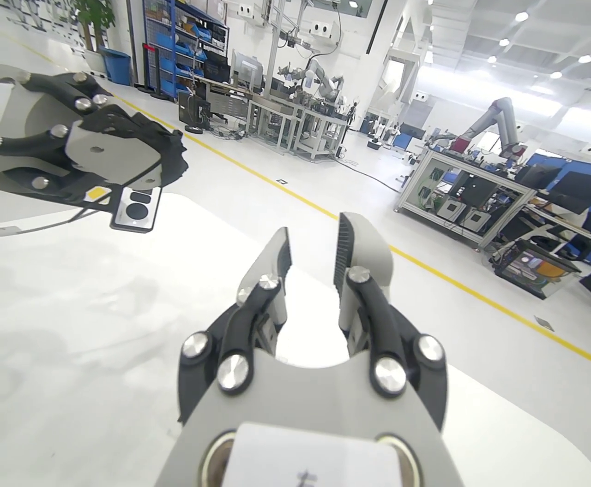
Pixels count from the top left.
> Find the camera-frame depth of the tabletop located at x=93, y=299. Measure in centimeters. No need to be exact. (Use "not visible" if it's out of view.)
29 cm
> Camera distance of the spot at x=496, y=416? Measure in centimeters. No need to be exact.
34 cm
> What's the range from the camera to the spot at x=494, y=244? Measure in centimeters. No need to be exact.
279 cm
